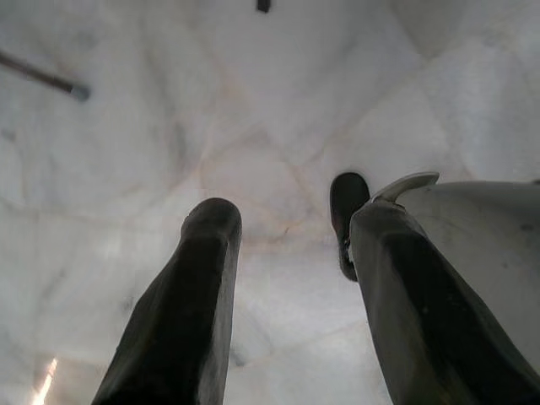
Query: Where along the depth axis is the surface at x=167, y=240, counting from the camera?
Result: About 651 mm
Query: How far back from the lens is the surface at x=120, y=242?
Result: About 666 mm
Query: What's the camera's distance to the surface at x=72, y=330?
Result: About 715 mm
